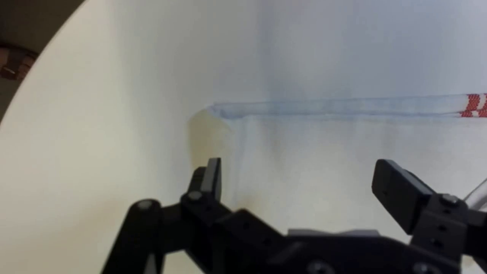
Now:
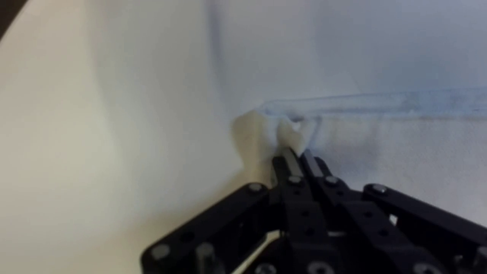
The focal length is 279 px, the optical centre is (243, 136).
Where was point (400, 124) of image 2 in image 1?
[333, 123]
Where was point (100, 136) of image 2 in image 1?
[113, 124]
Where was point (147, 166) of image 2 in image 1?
[147, 147]
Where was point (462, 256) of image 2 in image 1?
on the gripper
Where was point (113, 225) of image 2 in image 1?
[120, 191]
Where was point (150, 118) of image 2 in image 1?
[151, 112]
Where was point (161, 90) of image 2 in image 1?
[159, 91]
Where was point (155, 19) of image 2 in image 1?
[156, 40]
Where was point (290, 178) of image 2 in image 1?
on the gripper
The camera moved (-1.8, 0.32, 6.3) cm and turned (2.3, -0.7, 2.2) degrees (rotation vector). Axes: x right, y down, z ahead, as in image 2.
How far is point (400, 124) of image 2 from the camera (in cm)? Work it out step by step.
In image 1: (333, 123)
Lens distortion: small
Corrected for the turn = (333, 123) rotated by (-2.3, 0.7, -2.2) degrees = (336, 131)
Disparity in x = 336 − 400 = -64 px
Pixels from centre = 336 − 243 = 93 px
Depth = (focal length × move right − pixels from centre × move ahead) / disparity = (279 × (-1.8) − 93 × 6.3) / (-64) = (-502.2 − 585.9) / (-64) = -1088.1 / (-64) = 17.0 cm
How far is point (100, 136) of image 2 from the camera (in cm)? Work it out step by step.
In image 1: (113, 124)
Lens distortion: small
Corrected for the turn = (113, 124) rotated by (-2.3, 0.7, -2.2) degrees = (117, 140)
Disparity in x = 117 − 100 = 17 px
Pixels from centre = 117 − 243 = -126 px
Depth = (focal length × move right − pixels from centre × move ahead) / disparity = (279 × (-1.8) − (-126) × 6.3) / 17 = (-502.2 − (-793.8)) / 17 = 291.6 / 17 = 17.2 cm
